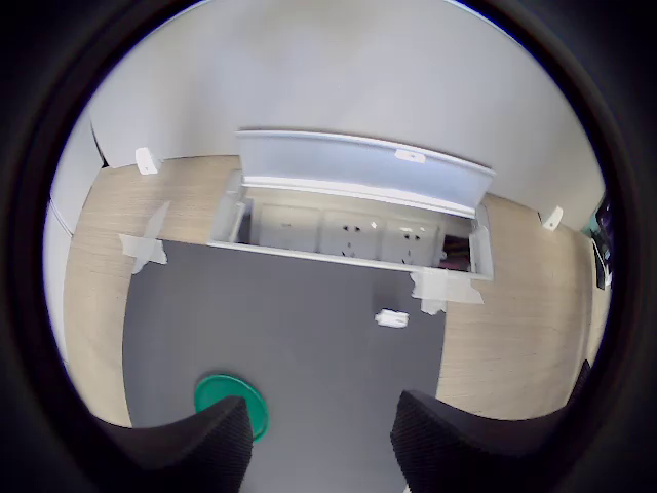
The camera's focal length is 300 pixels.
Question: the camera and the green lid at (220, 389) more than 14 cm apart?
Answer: Yes

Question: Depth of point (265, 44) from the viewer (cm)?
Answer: 17.7 cm

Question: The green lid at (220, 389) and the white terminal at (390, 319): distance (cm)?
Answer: 19.1 cm

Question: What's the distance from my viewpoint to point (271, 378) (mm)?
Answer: 259 mm

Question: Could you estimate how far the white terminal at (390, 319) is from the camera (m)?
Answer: 0.270 m

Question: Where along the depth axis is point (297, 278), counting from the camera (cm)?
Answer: 30.0 cm

